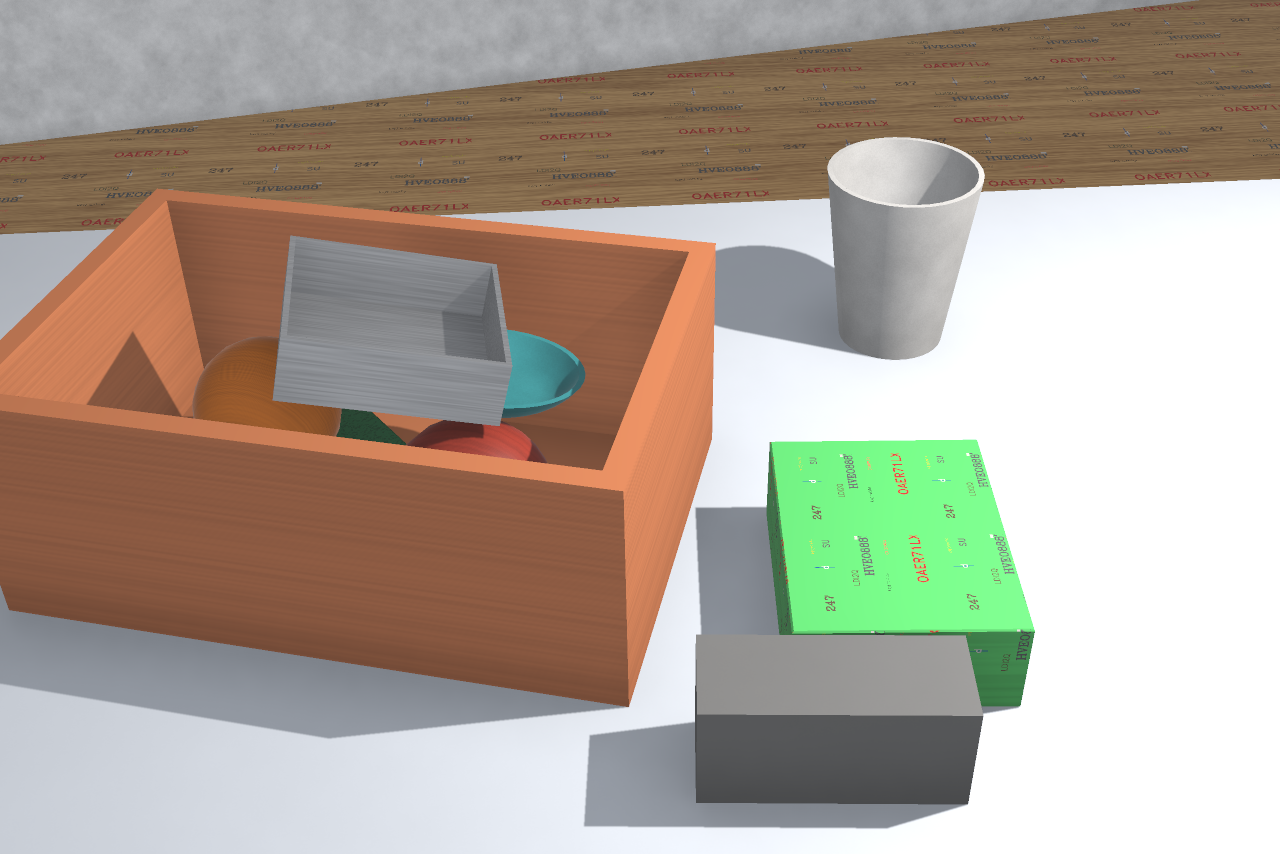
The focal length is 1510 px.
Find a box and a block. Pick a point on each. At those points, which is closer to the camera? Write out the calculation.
Box: pixel (898, 550), depth ≈ 66.7 cm
Block: pixel (835, 719), depth ≈ 58.3 cm
Comparison: 58.3 < 66.7
Closer to the camera: block
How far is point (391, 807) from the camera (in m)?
0.614
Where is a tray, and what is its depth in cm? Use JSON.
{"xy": [394, 318], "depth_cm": 73.3}
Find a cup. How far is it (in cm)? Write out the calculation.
Pixel: (899, 242)
Edge pixels: (906, 137), (906, 358)
Size in the image = 358 − 137 = 221 px
True size ≈ 12.7 cm
Distance from the camera = focal length × true size / size in the image = 1510 × 12.7 / 221 = 86.8 cm
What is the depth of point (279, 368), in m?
0.645
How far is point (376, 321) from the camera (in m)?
0.726
